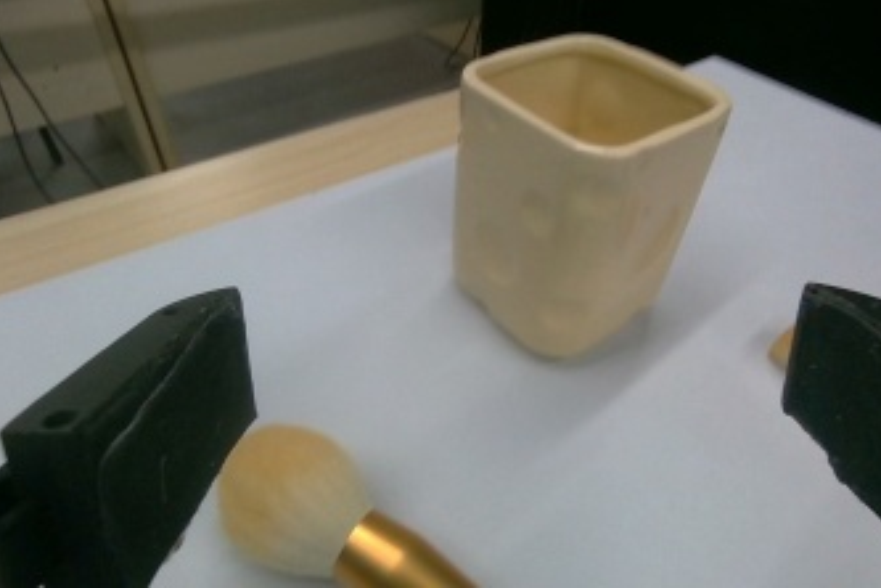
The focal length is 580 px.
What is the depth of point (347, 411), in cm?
23.0
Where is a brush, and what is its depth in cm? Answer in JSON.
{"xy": [297, 509], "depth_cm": 16.7}
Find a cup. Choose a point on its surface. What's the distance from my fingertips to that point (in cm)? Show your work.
Where the fingertips would meet: at (510, 309), depth ≈ 11.4 cm
Cup: at (580, 192), depth ≈ 19.0 cm
Ahead = object depth - fingertip depth = 19.0 - 11.4 = 7.6 cm
Right of the fingertips ≈ 3.0 cm
Down from the fingertips ≈ -3.4 cm
Distance = sqrt(ahead^2 + right^2 + down^2) = sqrt(7.6^2 + 3.0^2 + (-3.4)^2) = 8.8 cm
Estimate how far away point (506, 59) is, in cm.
22.8
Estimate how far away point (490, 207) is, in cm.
22.6
